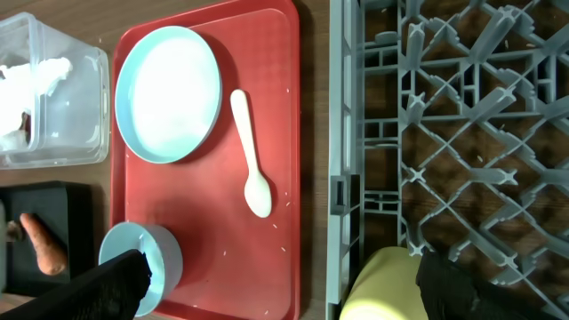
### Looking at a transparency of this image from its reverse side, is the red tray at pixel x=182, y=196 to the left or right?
Right

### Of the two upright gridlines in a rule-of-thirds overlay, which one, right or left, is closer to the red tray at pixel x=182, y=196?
Left

